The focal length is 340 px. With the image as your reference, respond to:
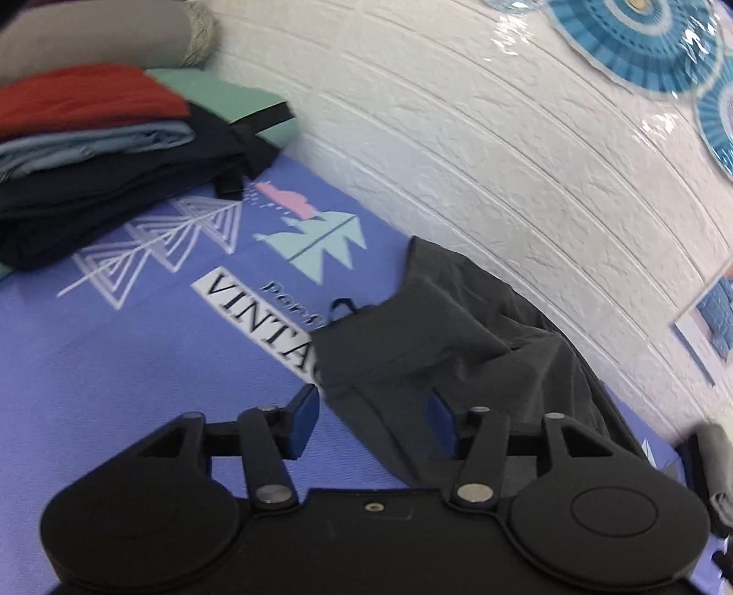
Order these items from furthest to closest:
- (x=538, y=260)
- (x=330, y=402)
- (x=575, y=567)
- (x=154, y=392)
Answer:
(x=538, y=260), (x=330, y=402), (x=154, y=392), (x=575, y=567)

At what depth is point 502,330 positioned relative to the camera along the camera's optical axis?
1.200ft

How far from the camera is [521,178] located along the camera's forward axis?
40.8 centimetres

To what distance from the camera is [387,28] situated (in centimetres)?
35.8

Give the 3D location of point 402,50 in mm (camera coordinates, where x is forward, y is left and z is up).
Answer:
(371, -40, 363)

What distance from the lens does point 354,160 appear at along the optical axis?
48.5 cm

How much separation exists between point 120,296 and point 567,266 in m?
0.529

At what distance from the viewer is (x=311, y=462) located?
0.647 feet

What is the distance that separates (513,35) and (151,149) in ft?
1.473

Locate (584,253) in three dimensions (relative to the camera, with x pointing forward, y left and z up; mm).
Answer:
(419, -302, 83)

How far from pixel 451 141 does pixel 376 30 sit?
20.4cm

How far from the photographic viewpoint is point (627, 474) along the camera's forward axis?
0.178ft

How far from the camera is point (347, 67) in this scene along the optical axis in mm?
410

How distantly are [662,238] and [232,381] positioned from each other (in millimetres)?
548

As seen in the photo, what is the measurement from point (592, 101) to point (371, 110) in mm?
313

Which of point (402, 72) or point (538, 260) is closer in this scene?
point (402, 72)

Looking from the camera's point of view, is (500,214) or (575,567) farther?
(500,214)

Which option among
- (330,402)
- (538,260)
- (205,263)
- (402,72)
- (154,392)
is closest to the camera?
(154,392)

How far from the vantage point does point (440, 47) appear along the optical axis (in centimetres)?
35.3

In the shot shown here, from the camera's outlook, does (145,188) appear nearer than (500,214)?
Yes

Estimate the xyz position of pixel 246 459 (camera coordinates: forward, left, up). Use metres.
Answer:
(0.071, 0.030, -0.035)

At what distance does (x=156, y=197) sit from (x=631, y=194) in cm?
55.8

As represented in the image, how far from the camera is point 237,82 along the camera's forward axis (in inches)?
18.70
